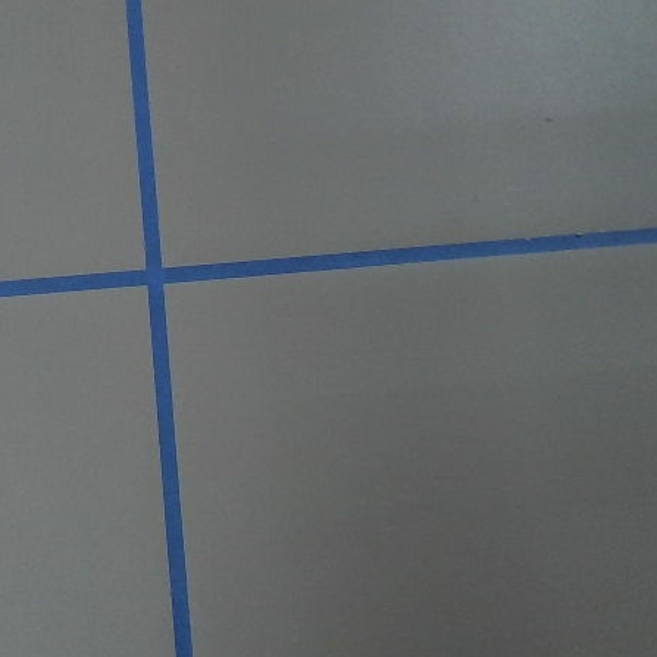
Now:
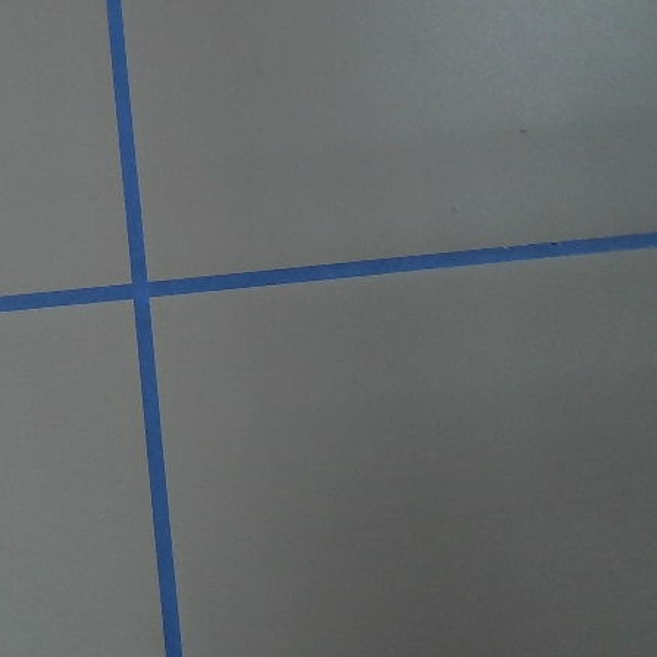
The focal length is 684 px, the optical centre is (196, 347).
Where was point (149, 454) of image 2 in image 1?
[161, 444]
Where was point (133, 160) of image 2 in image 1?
[149, 144]
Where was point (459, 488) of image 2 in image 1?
[476, 483]
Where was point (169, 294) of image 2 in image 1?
[184, 281]
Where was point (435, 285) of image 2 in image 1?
[456, 276]
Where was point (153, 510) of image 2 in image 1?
[165, 500]
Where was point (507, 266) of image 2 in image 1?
[529, 258]
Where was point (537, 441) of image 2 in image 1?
[556, 437]
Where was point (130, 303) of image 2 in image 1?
[144, 289]
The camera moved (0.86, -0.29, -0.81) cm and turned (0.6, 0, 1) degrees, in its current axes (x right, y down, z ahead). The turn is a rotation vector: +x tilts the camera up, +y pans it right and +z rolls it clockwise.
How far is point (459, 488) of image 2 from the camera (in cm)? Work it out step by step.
In image 1: (476, 483)
Lens distortion: small
Without the rotation = (476, 483) rotated by (-0.6, 0, -1) degrees = (479, 486)
Parallax in x = 479 − 459 = 20 px
Pixels from centre = 479 − 196 = 283 px
Depth = (focal length × move right − pixels from centre × move ahead) / parallax = (684 × 0.86 − 283 × (-0.81)) / 20 = (588.24 − (-229.23)) / 20 = 817.47 / 20 = 40.9 cm
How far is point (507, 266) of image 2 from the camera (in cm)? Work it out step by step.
In image 1: (529, 258)
Lens distortion: small
Without the rotation = (529, 258) rotated by (-0.6, 0, -1) degrees = (527, 259)
Parallax in x = 527 − 507 = 20 px
Pixels from centre = 527 − 196 = 331 px
Depth = (focal length × move right − pixels from centre × move ahead) / parallax = (684 × 0.86 − 331 × (-0.81)) / 20 = (588.24 − (-268.11)) / 20 = 856.35 / 20 = 42.8 cm
